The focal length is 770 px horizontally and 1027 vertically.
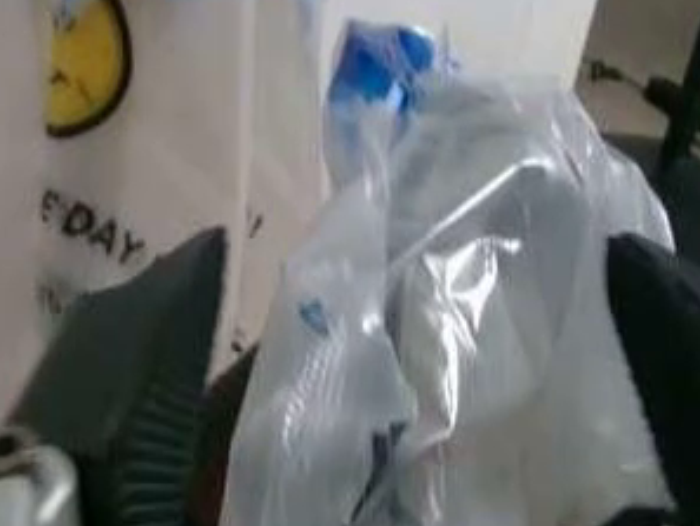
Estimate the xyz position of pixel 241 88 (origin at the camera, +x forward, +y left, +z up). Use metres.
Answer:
(0.324, 0.046, 0.055)

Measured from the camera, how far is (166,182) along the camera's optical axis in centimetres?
37.8

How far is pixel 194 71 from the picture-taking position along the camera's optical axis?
0.343 meters

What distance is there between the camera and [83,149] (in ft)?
1.287

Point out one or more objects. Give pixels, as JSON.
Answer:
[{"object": "crumpled bag", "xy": [432, 298]}]

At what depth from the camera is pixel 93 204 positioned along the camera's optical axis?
399mm

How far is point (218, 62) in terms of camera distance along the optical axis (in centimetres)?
33.2

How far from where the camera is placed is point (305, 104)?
367 millimetres

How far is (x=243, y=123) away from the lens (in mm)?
330

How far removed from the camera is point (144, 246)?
1.287 ft
